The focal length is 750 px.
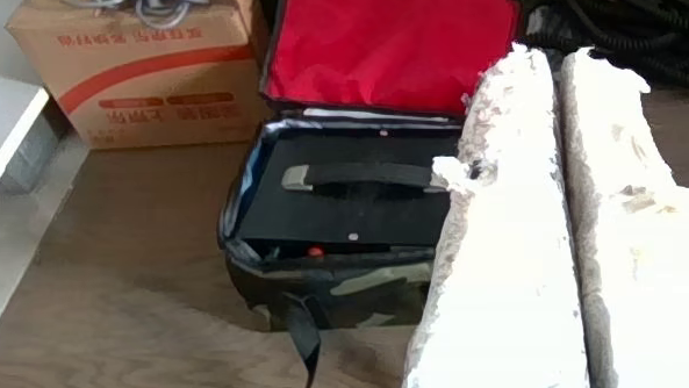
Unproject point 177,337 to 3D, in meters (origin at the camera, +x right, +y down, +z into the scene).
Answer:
(-0.187, 0.163, 0.940)

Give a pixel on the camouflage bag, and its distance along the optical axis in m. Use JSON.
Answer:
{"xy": [324, 282], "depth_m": 0.765}

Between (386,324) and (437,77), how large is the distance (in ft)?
0.92

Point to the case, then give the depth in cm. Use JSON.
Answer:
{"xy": [347, 214], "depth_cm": 80.1}

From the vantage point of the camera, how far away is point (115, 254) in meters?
1.05

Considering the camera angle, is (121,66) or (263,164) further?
(121,66)

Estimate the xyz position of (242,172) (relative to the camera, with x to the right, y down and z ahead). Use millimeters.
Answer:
(-108, -26, 860)

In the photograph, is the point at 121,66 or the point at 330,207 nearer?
the point at 330,207

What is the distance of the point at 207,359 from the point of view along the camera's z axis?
2.975ft

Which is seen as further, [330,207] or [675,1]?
[675,1]

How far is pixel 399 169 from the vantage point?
80.3 centimetres

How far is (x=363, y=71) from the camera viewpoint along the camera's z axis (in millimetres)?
891

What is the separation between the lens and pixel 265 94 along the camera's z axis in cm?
93.2

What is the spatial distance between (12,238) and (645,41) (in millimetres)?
907

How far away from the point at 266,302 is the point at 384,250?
14.7 cm

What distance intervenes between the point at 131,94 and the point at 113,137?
105 millimetres

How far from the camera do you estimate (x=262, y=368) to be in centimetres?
88.1

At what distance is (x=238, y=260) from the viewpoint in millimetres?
791

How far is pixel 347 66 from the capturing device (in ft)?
2.96
